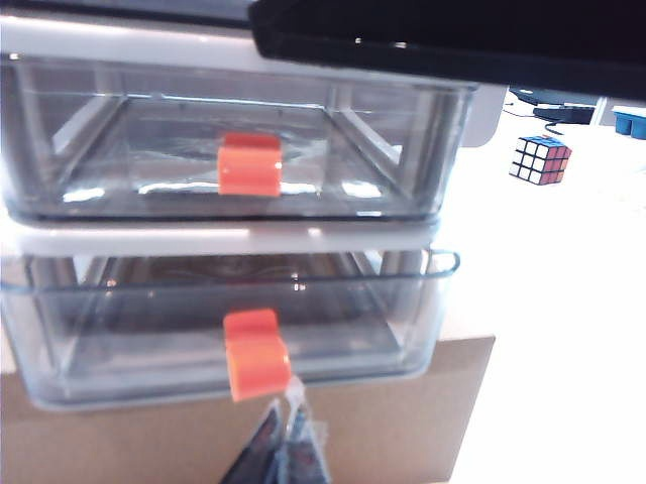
how far between the drawer at (234, 298) and the red-orange handle at (257, 355)
(in centimetres) -> approx 2.1 cm
how far between the point at (325, 384) and the point at (601, 82)
(in centimetres) -> approx 14.6 cm
how far between the point at (190, 290) and the point at (580, 358)
(in centimetres) -> approx 30.0 cm
how far between the point at (43, 403) and the point at (589, 146)
(in centimetres) -> approx 75.9 cm
